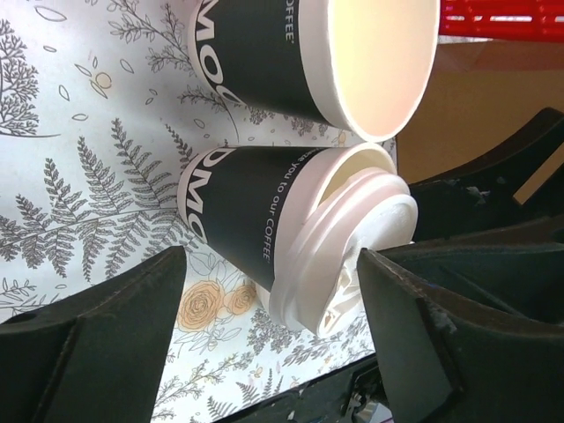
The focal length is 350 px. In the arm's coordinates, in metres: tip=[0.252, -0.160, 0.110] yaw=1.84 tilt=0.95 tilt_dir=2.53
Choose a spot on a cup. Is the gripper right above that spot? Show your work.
Cup: at (359, 61)
Where the gripper would land: (271, 256)
Offset right in the picture: about 0.066 m
Offset up in the picture: about 0.082 m
Picture right, in the arm's axes = (cos(yaw), sin(yaw)) = (cos(1.84), sin(1.84)) = (-0.266, 0.964)
Picture up, in the arm's axes = (-sin(yaw), cos(yaw)) = (-0.964, -0.266)
Move = offset right * picture right + offset up * picture up = 0.066 * (-0.266, 0.964) + 0.082 * (-0.964, -0.266) = (-0.097, 0.042) m
Goal = tip + move = (0.252, -0.160) + (-0.097, 0.042) = (0.155, -0.118) m
Length of the move = sqrt((-0.097)^2 + 0.042^2) = 0.106 m
Lined up (within 0.02 m)? 0.106 >= 0.02, so no
